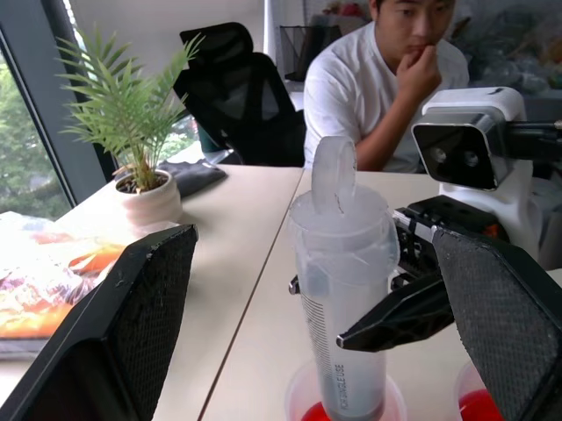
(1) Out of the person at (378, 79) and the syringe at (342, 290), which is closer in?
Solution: the syringe
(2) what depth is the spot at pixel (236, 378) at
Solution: 32 cm
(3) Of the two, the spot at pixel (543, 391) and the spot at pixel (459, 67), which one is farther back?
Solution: the spot at pixel (459, 67)
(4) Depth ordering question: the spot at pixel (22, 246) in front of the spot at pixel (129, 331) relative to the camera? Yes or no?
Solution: no
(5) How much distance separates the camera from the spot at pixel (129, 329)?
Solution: 6 cm
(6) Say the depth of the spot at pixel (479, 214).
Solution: 18 cm
